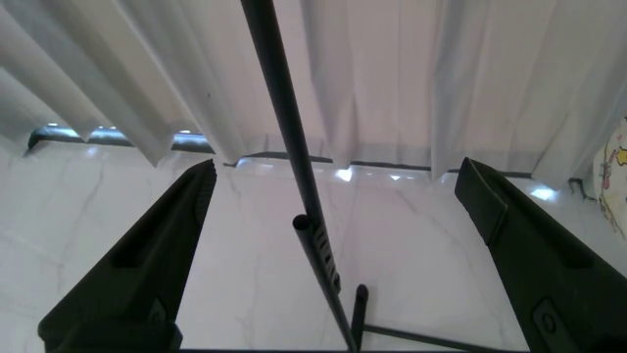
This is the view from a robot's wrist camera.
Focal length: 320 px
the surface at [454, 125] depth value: 1.14m
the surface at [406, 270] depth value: 1.09m
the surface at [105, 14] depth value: 1.07m
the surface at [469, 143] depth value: 1.21m
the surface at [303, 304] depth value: 1.07m
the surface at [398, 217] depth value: 1.22m
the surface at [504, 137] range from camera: 1.16m
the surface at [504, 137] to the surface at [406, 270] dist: 0.61m
